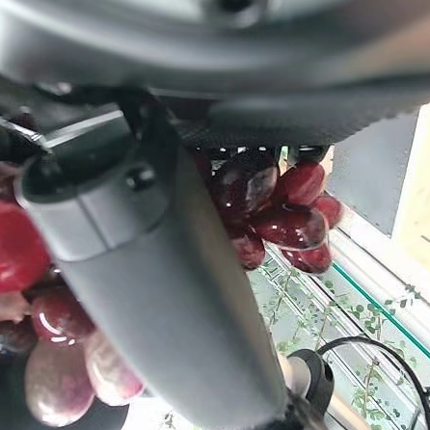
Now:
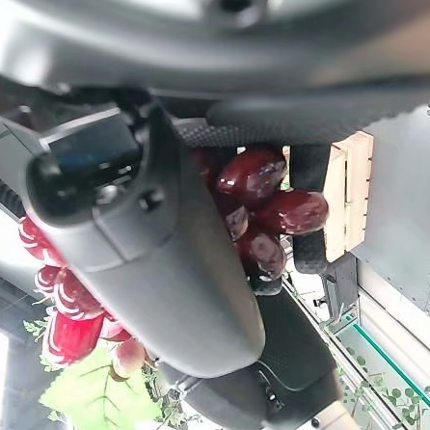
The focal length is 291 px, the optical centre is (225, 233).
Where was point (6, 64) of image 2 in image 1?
on the gripper
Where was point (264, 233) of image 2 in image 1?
moved
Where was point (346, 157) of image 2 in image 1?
hidden
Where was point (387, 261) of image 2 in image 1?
[352, 190]
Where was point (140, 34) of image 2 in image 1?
on the gripper
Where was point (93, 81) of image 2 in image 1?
on the gripper
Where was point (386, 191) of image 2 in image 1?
hidden
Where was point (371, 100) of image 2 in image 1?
on the gripper
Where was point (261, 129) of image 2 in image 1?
on the gripper
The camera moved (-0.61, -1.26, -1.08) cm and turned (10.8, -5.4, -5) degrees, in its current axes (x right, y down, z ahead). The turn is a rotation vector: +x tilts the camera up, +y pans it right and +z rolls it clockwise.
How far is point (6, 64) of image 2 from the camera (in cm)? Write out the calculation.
Same point in image 1: it moves with the camera, so can't triangulate
Depth: about 4.7 cm
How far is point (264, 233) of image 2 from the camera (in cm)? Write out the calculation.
Same point in image 1: it moved, so can't triangulate
Depth: about 10.9 cm
